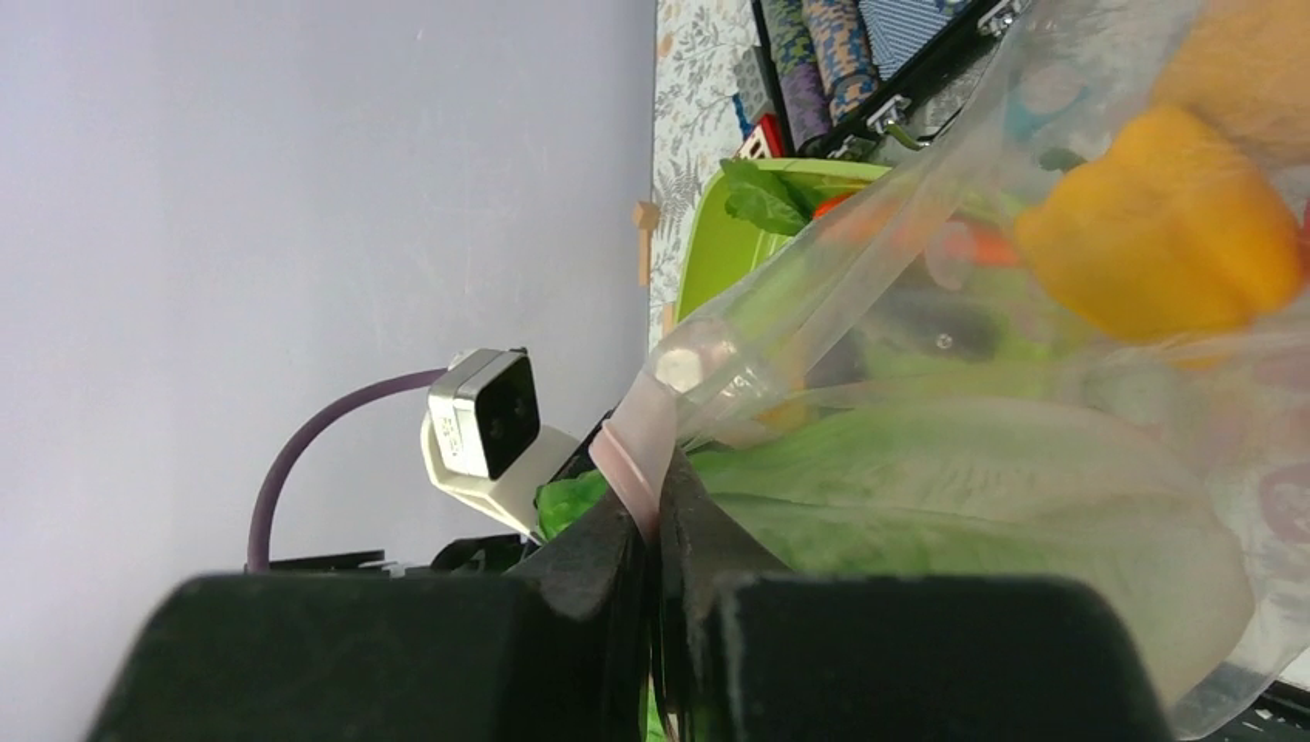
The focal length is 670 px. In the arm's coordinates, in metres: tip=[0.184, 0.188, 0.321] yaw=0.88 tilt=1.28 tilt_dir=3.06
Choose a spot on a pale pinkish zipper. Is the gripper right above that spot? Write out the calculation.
Pale pinkish zipper: pixel (629, 449)
Where the gripper would land: (1000, 441)
Gap right in the image: about 0.022 m, after correcting for the viewing angle (in raw pixels, the point is left of the landing spot)
Gap up in the image: about 0.004 m
Image right, in the arm's axes = (cos(yaw), sin(yaw)) = (cos(0.88), sin(0.88)) = (0.637, 0.771)
Image up, in the arm's axes = (-sin(yaw), cos(yaw)) = (-0.771, 0.637)
Move = gap right * image right + gap up * image up = 0.022 * (0.637, 0.771) + 0.004 * (-0.771, 0.637) = (0.011, 0.020) m
New position = tip + move = (0.184, 0.188) + (0.011, 0.020) = (0.195, 0.208) m
Length of the move = sqrt(0.011^2 + 0.020^2) = 0.023 m
Lined up (within 0.02 m)? 0.023 >= 0.02, so no
